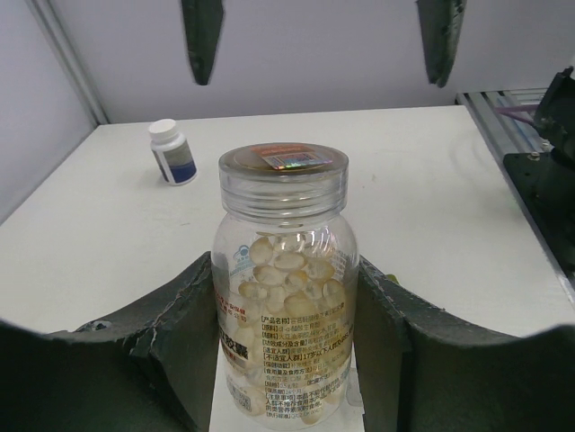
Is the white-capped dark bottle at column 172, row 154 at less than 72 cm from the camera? Yes
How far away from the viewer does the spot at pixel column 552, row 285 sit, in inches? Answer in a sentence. The range from the camera to the spot at pixel column 552, row 285 is 13.2 in.
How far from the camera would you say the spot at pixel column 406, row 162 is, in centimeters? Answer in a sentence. In camera coordinates, the spot at pixel column 406, row 162 has a depth of 50.4 cm.
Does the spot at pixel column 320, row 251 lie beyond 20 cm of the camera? No
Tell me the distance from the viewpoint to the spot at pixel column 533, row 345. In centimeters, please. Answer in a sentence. The camera is separated from the spot at pixel column 533, row 345 by 3.8 cm.
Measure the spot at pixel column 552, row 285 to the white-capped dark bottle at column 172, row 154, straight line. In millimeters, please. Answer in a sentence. Going straight from the spot at pixel column 552, row 285 to the white-capped dark bottle at column 172, row 154 covers 470 mm.
